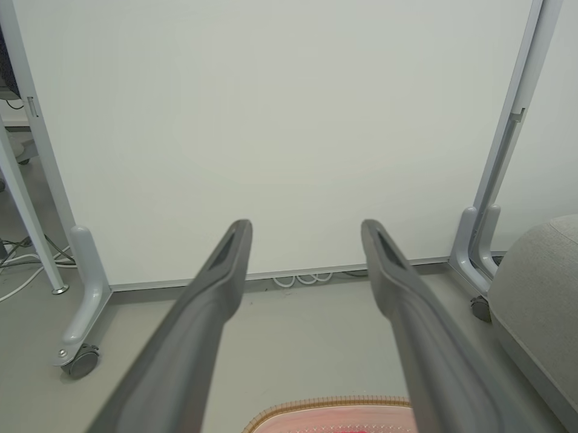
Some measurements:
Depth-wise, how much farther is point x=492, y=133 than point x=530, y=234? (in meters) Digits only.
0.135

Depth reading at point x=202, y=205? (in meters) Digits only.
0.672

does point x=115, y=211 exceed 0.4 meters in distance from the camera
Yes.

